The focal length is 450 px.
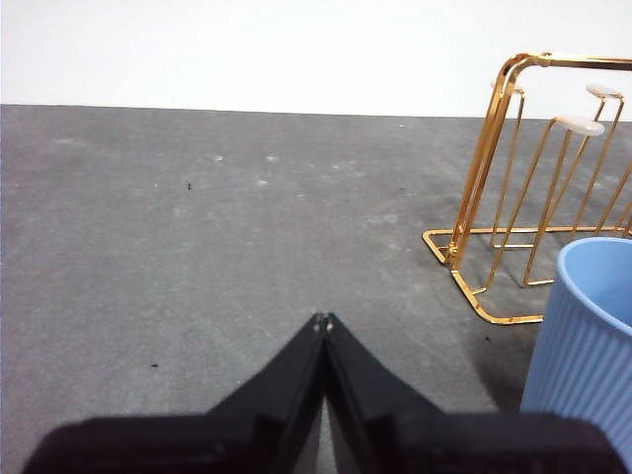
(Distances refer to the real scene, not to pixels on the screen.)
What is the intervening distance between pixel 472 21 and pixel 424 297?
54.7 cm

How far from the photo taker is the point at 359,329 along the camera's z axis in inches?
12.44

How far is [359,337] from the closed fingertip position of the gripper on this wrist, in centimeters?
18.3

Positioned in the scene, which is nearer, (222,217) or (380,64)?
(222,217)

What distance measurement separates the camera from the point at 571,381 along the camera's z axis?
197mm

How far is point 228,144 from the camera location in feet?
1.948

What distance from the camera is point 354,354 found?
0.336 ft

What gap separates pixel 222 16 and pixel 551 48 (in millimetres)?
534

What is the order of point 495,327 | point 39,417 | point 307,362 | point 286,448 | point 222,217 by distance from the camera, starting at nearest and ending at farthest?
point 286,448 → point 307,362 → point 39,417 → point 495,327 → point 222,217

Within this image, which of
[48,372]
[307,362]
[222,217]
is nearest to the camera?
[307,362]

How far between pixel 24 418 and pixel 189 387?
85 millimetres

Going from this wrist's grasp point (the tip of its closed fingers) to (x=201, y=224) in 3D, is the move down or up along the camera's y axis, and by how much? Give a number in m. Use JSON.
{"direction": "up", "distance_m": 0.039}

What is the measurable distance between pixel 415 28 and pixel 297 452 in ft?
2.394

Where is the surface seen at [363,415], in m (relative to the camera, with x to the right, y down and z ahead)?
(0.007, 0.030, 0.077)

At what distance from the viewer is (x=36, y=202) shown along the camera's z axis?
0.427 meters

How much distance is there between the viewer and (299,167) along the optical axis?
1.809 feet

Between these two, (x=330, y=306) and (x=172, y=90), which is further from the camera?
(x=172, y=90)

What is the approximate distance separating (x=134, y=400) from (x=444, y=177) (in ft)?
1.421

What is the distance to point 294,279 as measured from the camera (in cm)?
35.9

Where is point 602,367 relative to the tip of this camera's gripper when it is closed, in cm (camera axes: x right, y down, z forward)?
(11.3, 2.6, 4.9)

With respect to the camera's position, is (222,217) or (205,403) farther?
(222,217)

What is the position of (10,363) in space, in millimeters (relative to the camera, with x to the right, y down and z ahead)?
(-186, 75, 267)

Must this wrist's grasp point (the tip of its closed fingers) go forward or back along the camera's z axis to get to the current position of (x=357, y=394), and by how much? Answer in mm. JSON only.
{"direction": "back", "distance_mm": 48}

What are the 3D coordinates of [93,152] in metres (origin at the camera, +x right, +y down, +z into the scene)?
(-0.274, -0.101, 0.537)

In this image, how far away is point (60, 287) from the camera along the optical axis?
12.88 inches

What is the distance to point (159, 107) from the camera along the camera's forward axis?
701mm

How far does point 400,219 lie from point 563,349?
0.269 m
